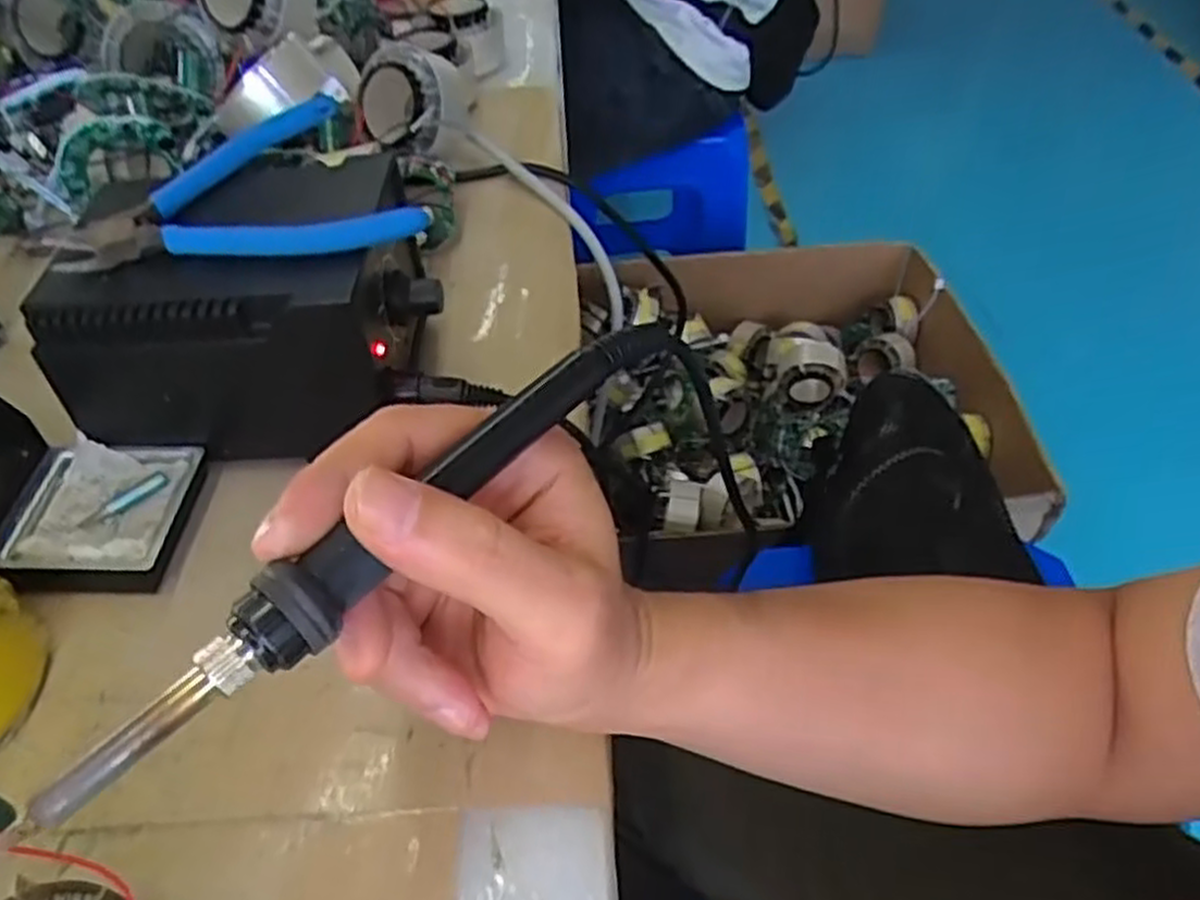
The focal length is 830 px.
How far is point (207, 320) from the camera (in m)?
0.329
